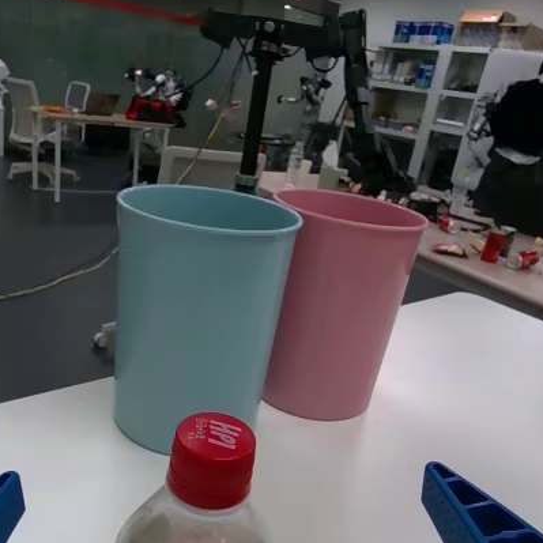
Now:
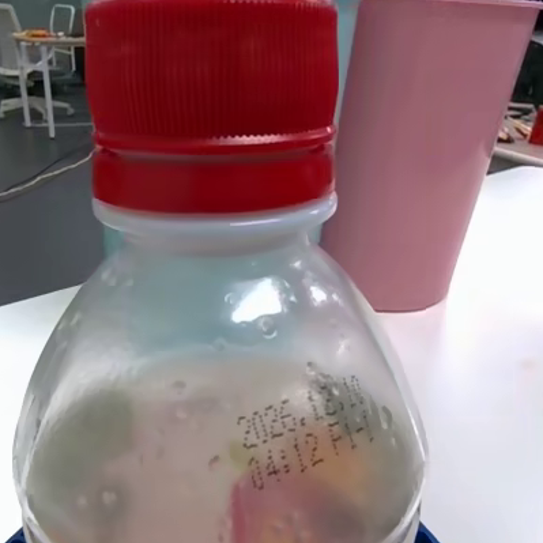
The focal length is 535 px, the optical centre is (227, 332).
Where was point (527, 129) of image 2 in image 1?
[481, 246]
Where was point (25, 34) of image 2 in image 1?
[42, 109]
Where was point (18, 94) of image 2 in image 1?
[29, 159]
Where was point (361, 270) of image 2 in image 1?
[301, 389]
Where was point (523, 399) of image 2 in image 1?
[402, 495]
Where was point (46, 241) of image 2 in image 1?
[43, 302]
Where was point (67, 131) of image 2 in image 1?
[71, 196]
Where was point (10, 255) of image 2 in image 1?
[7, 313]
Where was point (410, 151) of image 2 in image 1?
[335, 314]
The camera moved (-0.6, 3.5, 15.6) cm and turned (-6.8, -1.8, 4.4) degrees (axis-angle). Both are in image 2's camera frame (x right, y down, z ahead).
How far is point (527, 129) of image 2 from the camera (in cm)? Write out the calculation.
In image 1: (481, 246)
Lens distortion: small
Without the rotation = (481, 246) rotated by (6.8, 1.8, -4.4) degrees = (500, 156)
Shift in x = 500 − 527 = -27 px
Pixels from centre = 500 − 227 = 273 px
Depth = (focal length × move right − pixels from centre × move ahead) ÷ shift = (535 × (-0.6) − 273 × 15.6) ÷ (-27) = (-321 − 4258.8) ÷ (-27) = -4579.8 ÷ (-27) = 169.6 cm
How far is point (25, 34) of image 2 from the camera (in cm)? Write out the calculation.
In image 1: (42, 109)
Lens distortion: small
Without the rotation = (42, 109) rotated by (6.8, 1.8, -4.4) degrees = (31, 49)
Shift in y = 49 − 34 = 15 px
Pixels from centre = 49 − 332 = -283 px
Depth = (focal length × move down − pixels from centre × move ahead) ÷ shift = (535 × 3.5 − (-283) × 15.6) ÷ 15 = (1872.5 − (-4414.8)) ÷ 15 = 6287.3 ÷ 15 = 419.2 cm
